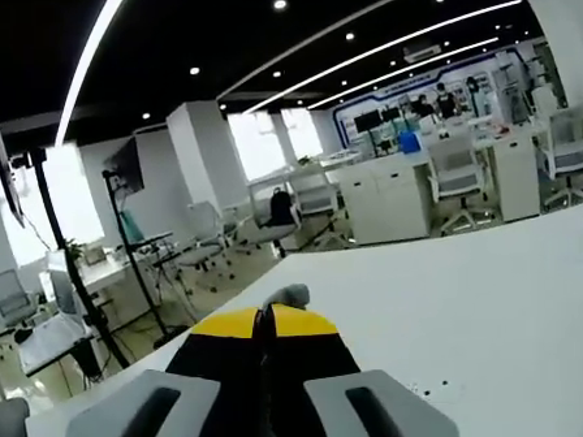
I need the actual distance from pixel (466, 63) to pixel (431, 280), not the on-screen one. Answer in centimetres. Best guess: 617.6 centimetres.
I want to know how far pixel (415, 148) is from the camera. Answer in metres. I'd estimate 2.982 metres.
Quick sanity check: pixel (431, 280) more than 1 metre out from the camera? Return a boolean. false
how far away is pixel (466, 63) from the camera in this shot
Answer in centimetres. That's 439.4 centimetres.
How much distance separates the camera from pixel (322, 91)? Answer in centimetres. Depth: 521.0 centimetres.
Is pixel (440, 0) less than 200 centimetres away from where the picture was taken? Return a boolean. false
